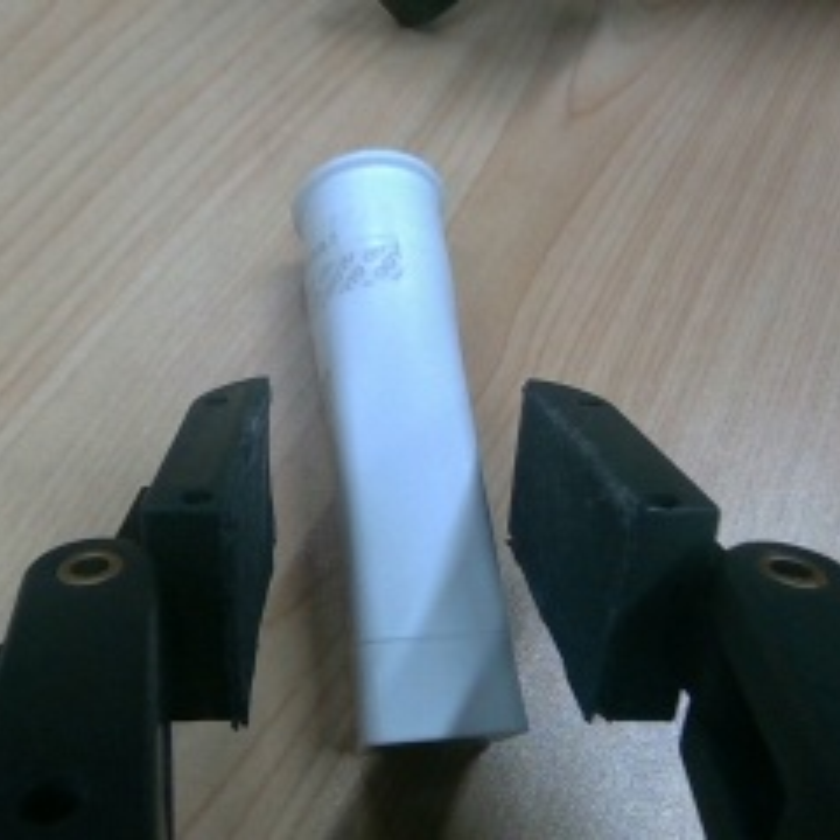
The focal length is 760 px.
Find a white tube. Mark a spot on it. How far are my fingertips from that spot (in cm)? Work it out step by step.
Where the fingertips would meet: at (390, 471), depth ~ 11.4 cm
White tube: at (400, 435), depth ~ 9.3 cm
Ahead = object depth - fingertip depth = 9.3 - 11.4 = -2.1 cm
Right of the fingertips ~ 0.0 cm
Down from the fingertips ~ -0.6 cm
Straight-line distance = sqrt(ahead**2 + right**2 + down**2) = sqrt((-2.1)**2 + 0.0**2 + (-0.6)**2) = 2.2 cm
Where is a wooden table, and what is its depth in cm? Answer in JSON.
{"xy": [810, 264], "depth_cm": 14.6}
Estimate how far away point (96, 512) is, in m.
0.12
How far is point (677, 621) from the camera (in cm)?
7.4
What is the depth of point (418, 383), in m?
0.10
